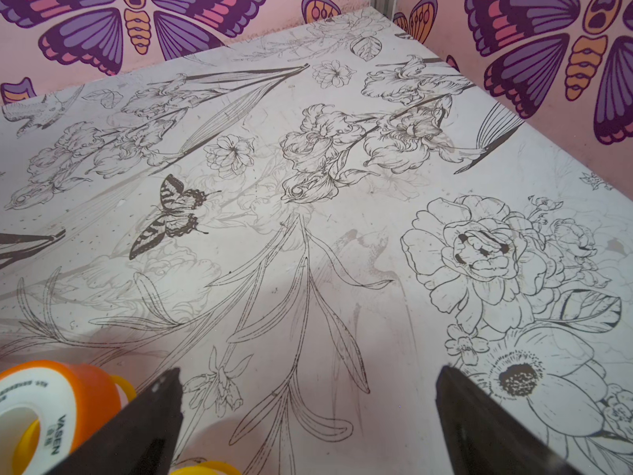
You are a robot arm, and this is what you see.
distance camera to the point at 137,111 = 334 mm
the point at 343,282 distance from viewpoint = 199 mm
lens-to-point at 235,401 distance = 163 mm
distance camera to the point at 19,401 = 127 mm
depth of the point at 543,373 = 162 mm
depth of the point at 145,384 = 170 mm
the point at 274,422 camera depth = 156 mm
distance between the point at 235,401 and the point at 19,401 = 104 mm
